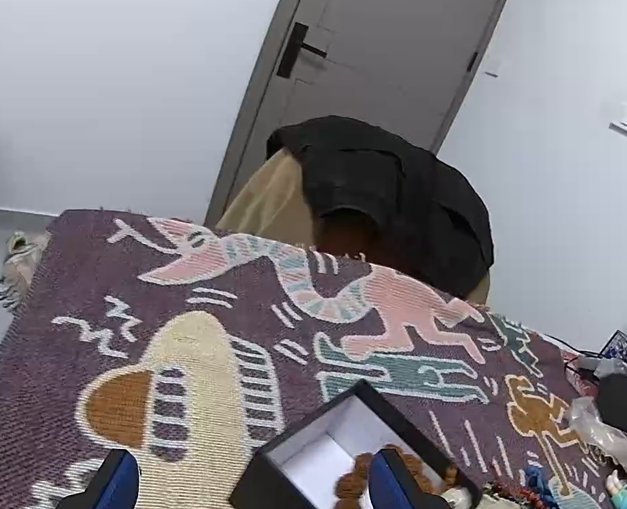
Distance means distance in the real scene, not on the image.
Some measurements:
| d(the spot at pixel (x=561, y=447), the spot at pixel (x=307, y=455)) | 37.3cm. |
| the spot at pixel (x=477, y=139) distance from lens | 162.0cm. |
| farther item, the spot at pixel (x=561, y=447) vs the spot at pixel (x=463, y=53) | The spot at pixel (x=463, y=53). |
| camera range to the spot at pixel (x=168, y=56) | 138.2cm. |
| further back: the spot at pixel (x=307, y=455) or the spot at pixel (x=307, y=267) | The spot at pixel (x=307, y=267). |
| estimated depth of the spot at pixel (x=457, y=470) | 22.6cm. |
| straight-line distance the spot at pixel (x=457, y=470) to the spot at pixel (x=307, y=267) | 29.4cm. |
